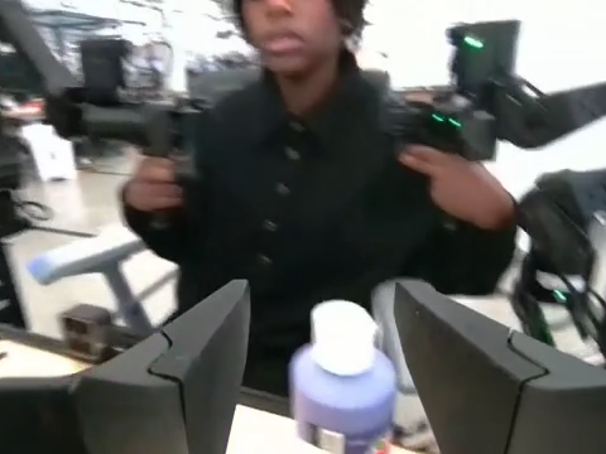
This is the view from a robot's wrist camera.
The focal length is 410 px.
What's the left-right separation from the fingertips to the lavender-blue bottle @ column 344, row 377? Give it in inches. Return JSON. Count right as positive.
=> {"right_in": 0.6}
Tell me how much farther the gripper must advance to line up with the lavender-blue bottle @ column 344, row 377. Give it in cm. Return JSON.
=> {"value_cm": 5.3}
